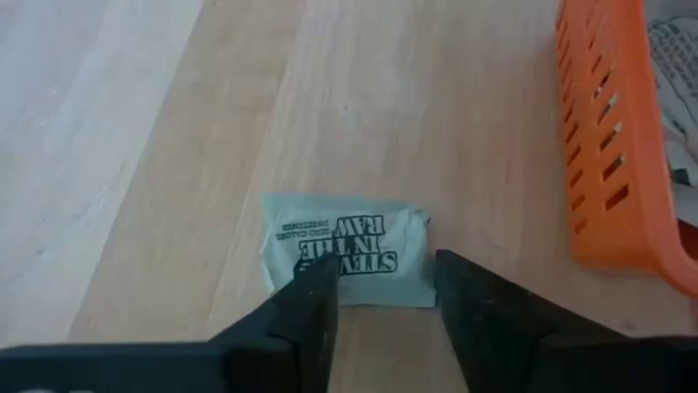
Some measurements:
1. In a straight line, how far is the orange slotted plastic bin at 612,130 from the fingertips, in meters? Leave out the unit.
0.066
